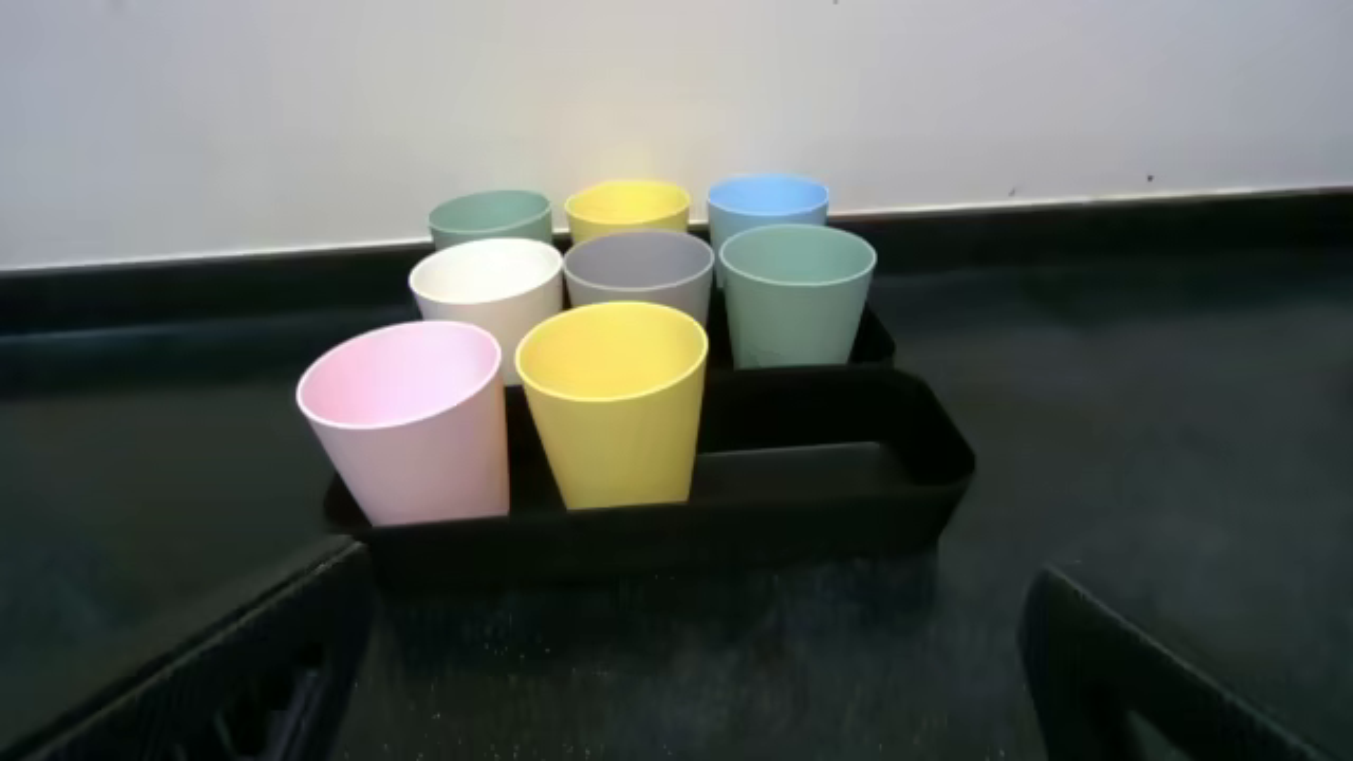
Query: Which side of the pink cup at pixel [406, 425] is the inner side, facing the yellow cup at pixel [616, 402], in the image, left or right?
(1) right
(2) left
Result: (1) right
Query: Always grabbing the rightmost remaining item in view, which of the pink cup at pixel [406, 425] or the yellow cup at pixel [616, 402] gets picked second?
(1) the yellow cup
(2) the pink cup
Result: (2) the pink cup
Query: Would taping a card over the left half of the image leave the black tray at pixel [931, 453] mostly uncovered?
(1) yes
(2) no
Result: (1) yes
